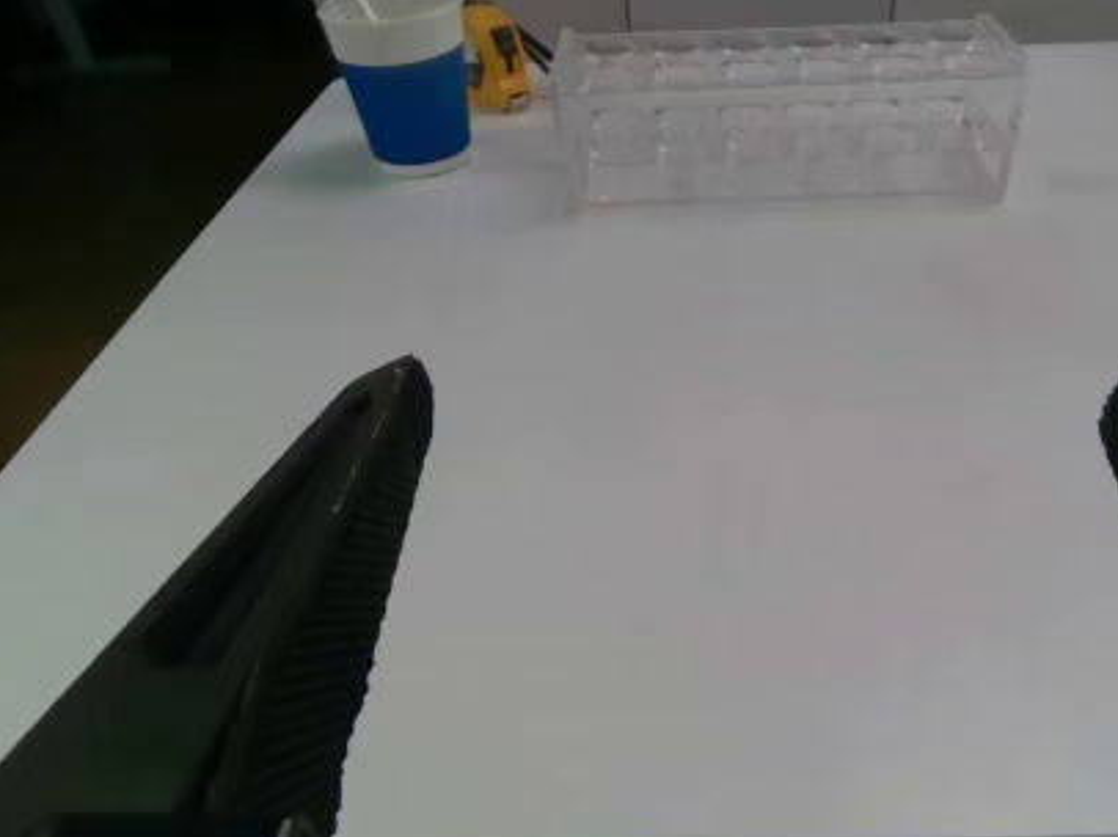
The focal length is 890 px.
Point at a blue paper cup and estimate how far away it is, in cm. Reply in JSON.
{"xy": [397, 53], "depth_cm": 47.4}
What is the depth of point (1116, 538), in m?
0.293
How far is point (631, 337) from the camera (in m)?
0.391
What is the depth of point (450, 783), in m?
0.237
